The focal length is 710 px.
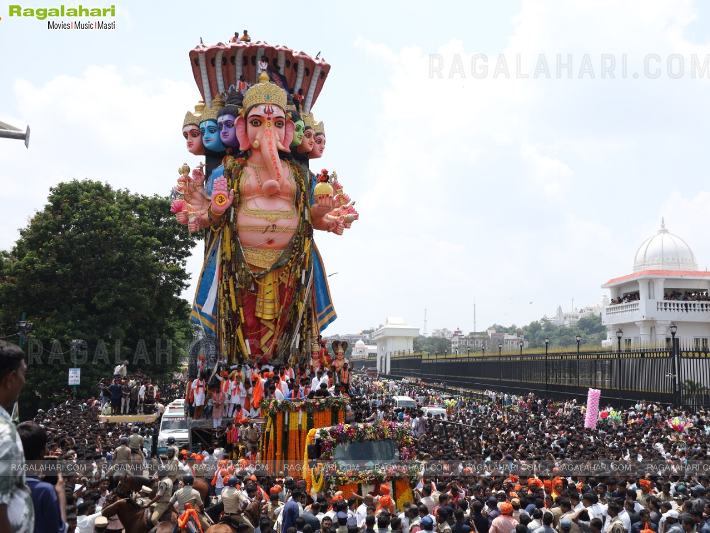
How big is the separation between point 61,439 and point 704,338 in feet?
104

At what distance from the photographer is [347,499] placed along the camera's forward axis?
33.2ft

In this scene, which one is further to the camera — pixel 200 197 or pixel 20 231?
pixel 20 231

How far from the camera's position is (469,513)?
923cm

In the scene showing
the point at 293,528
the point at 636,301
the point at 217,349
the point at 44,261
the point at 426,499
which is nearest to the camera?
the point at 293,528

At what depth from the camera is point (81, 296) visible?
33061mm

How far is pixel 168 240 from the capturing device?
3741 cm

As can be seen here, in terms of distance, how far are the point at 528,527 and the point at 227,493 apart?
3697mm

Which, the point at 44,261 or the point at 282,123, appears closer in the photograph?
the point at 282,123

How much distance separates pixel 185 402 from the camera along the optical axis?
2011 centimetres

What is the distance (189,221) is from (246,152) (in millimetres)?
3226

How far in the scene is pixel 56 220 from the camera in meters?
32.5

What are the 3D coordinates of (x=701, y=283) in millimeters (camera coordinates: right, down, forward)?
(19797, 977, 39929)

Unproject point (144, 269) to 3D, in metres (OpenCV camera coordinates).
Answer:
(-10.01, 0.14, 33.85)

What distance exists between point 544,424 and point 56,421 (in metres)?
14.6

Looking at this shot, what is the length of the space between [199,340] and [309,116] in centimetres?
946

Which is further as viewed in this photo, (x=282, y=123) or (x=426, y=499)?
(x=282, y=123)

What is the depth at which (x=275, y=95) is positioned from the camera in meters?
24.0

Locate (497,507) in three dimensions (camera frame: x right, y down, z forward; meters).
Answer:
(1.80, 3.02, 8.85)

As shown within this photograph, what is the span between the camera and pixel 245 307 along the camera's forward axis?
24.5 metres

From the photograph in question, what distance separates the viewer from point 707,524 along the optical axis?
27.2 ft

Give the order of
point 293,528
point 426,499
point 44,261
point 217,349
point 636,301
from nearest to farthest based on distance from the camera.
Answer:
point 293,528 < point 426,499 < point 217,349 < point 44,261 < point 636,301

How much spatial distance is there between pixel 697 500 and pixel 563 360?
2676 centimetres
